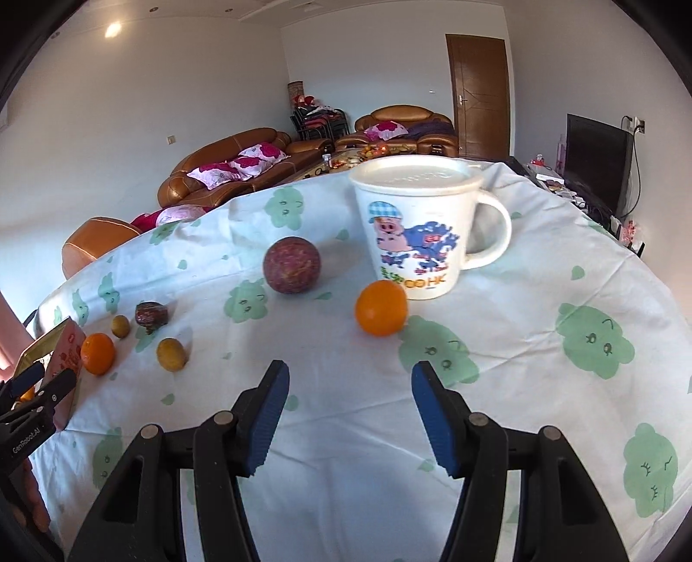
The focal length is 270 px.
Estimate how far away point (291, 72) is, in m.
3.198
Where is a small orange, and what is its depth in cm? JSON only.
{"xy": [381, 307], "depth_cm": 17.2}
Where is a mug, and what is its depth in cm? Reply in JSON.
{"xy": [414, 233], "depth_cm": 16.5}
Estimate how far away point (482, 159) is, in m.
3.391
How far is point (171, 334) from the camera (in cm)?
21.9
